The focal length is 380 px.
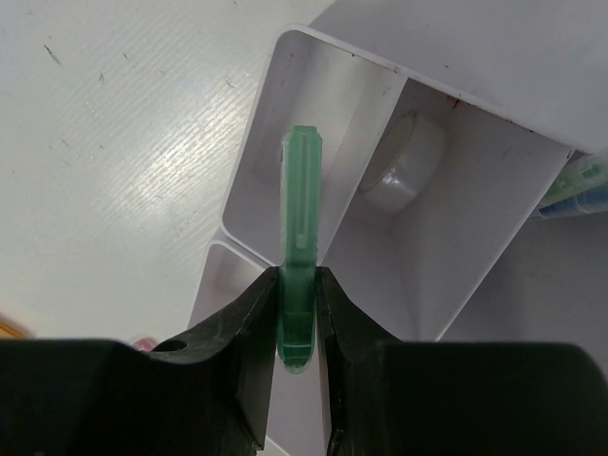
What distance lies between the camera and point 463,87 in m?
0.207

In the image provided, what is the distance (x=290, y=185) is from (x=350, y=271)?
7.5 cm

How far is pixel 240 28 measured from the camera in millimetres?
202

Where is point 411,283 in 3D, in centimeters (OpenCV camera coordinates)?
(4.9, 2.5, 17.3)

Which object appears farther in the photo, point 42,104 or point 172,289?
point 172,289

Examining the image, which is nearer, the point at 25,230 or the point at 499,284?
the point at 499,284

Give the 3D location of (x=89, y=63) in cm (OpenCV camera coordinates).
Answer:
(-12.2, -9.3, 21.6)

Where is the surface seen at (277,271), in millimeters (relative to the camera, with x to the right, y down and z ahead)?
(-9, 16, 136)

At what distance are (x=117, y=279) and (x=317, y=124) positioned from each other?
0.613ft

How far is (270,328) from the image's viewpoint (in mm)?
111

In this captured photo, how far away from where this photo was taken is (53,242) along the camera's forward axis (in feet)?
0.893

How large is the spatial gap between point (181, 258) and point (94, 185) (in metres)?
0.073

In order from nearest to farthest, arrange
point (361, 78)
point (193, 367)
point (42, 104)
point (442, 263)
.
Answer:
1. point (193, 367)
2. point (442, 263)
3. point (361, 78)
4. point (42, 104)

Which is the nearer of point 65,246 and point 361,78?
point 361,78

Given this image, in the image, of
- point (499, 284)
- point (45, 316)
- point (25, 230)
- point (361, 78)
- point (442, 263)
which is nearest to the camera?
point (442, 263)

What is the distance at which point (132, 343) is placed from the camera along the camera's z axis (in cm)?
31.2

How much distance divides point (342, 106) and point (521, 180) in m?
0.116

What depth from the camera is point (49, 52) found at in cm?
21.5

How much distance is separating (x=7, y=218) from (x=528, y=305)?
12.69 inches

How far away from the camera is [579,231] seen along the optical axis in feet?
0.484

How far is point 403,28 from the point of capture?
0.196 meters

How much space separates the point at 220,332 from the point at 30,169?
0.774 ft

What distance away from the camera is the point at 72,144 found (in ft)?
0.781
